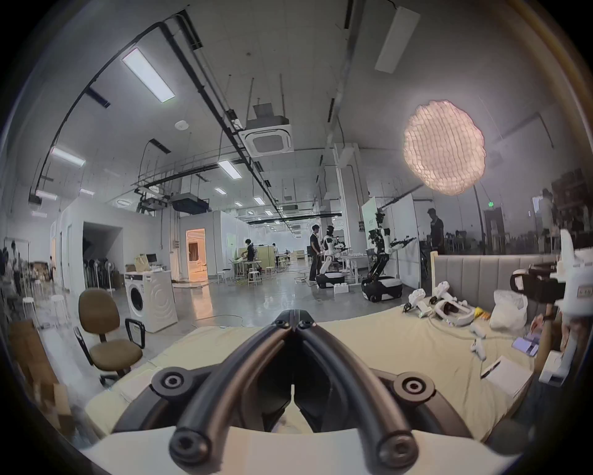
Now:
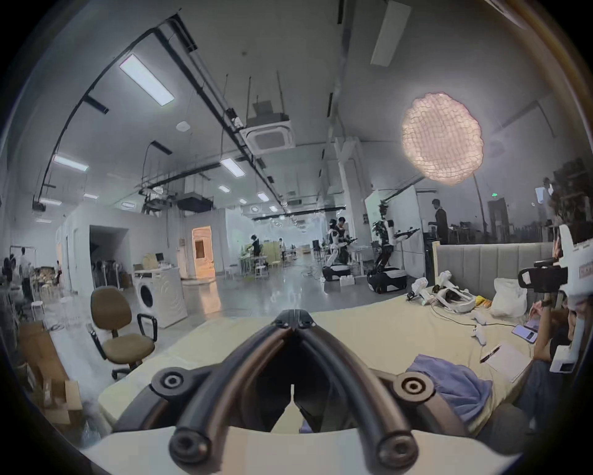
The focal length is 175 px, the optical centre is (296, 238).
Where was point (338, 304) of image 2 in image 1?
[332, 313]
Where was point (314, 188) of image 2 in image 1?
[311, 194]
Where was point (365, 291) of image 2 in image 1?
[359, 299]
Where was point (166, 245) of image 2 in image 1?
[159, 246]
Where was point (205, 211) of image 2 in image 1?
[200, 212]
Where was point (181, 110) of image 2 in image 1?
[181, 108]
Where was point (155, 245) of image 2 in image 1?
[148, 245]
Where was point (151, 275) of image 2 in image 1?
[142, 277]
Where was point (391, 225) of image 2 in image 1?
[387, 234]
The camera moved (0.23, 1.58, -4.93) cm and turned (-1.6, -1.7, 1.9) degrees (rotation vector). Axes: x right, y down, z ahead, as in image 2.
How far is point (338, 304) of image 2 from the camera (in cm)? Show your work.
In image 1: (332, 313)
Lens distortion: too large to triangulate
Depth by eye ≈ 256.8 cm
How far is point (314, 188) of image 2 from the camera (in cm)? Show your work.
In image 1: (311, 194)
Lens distortion: small
Without the rotation = (311, 194) rotated by (1.6, 1.7, -1.9) degrees = (315, 188)
Shift in x = 315 - 314 = 1 px, too small to triangulate
Depth by eye ≈ 819.1 cm
